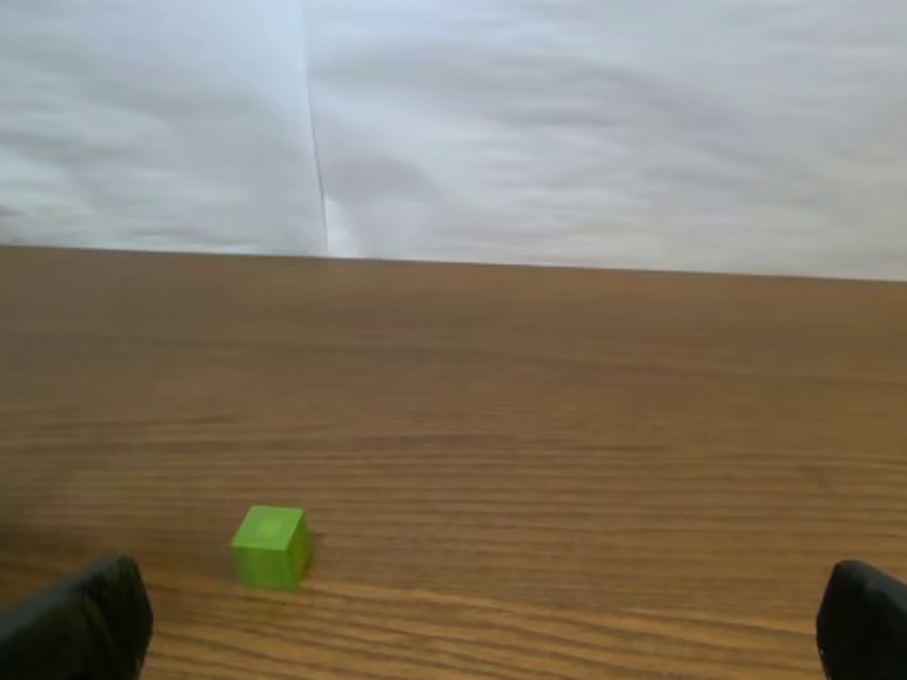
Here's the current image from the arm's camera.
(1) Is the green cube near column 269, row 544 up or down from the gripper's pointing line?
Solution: The gripper should go down.
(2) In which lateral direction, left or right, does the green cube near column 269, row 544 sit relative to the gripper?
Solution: Should be left.
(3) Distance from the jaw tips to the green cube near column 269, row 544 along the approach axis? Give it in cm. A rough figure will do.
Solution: 16cm from the fingertips.
